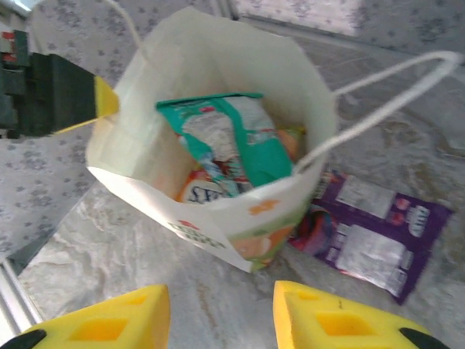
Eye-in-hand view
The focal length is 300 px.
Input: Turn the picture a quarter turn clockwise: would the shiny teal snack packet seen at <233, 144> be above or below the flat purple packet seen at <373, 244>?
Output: Above.
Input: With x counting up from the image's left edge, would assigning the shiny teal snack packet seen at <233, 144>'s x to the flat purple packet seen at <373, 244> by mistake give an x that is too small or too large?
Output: Too small.
